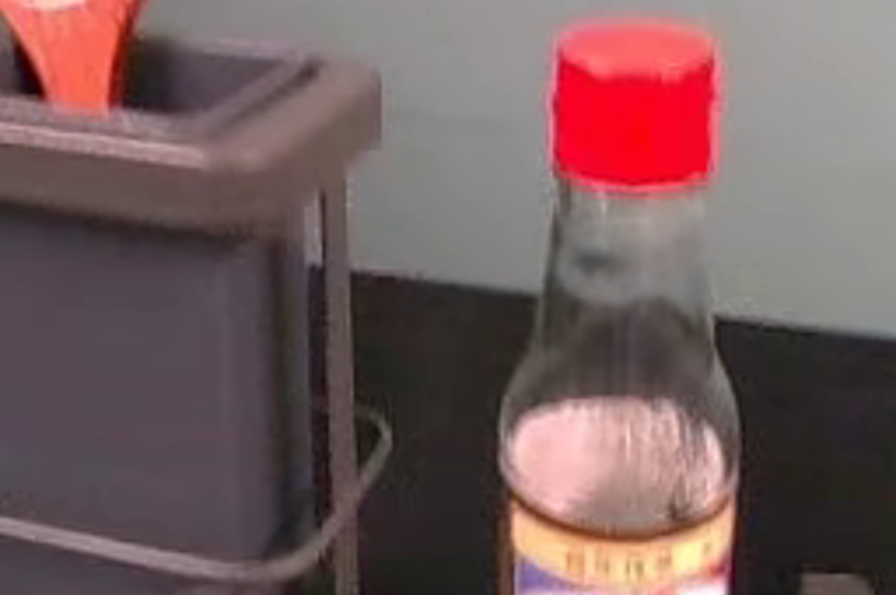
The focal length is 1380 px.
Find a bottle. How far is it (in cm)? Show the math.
Position in the image: (617, 428)
Edge pixels: (502, 425), (736, 428)
Span in the image = √((736 − 502)² + (428 − 425)²) = 234 px
Real span ≈ 4.4 cm
Distance from the camera = focal length × real span ÷ span in the image = 1380 × 4.4 ÷ 234 = 25.9 cm
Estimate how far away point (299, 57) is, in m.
0.27
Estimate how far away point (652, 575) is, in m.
0.26
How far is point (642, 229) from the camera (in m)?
0.24
